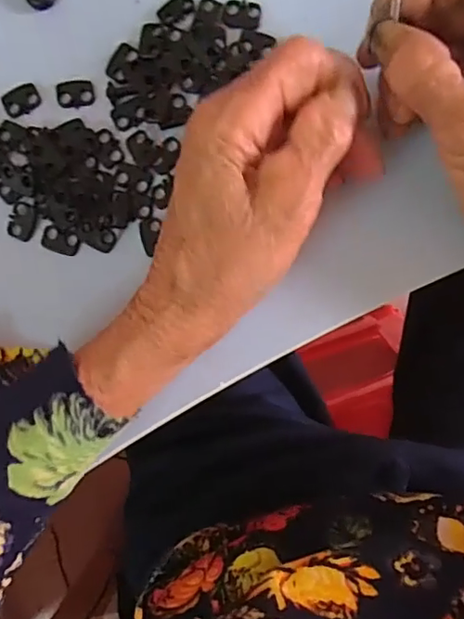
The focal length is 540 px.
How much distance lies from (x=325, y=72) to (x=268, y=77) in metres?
0.027

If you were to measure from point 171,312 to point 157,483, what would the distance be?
239mm

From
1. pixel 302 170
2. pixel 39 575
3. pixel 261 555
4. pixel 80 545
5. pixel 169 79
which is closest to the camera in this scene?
pixel 302 170

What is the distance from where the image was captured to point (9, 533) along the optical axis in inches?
8.96

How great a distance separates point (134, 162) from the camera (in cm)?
27.6

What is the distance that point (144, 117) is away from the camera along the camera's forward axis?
0.895 ft

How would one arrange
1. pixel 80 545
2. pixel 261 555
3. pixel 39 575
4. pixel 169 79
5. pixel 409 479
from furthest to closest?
pixel 39 575
pixel 80 545
pixel 409 479
pixel 261 555
pixel 169 79

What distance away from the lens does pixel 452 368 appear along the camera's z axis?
1.488 ft

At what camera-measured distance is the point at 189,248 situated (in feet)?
0.674

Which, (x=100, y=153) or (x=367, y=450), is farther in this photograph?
(x=367, y=450)

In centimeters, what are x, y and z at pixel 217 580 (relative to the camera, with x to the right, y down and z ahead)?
(-0.9, 17.5, 33.9)

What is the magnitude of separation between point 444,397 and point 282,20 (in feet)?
1.057

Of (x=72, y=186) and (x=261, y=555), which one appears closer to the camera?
(x=72, y=186)

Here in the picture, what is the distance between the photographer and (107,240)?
0.274 metres

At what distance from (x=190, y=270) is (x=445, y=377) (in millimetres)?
327

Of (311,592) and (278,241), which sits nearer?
(278,241)

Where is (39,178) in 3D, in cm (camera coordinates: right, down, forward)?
(-9.1, -6.1, 27.0)

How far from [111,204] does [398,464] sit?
27.4cm

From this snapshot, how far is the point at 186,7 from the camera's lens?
0.274m

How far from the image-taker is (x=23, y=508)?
0.230 metres

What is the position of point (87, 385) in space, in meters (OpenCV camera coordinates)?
(-0.057, 0.031, 0.219)

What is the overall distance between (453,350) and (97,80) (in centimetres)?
34.1

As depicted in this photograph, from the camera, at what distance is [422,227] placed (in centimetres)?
27.3
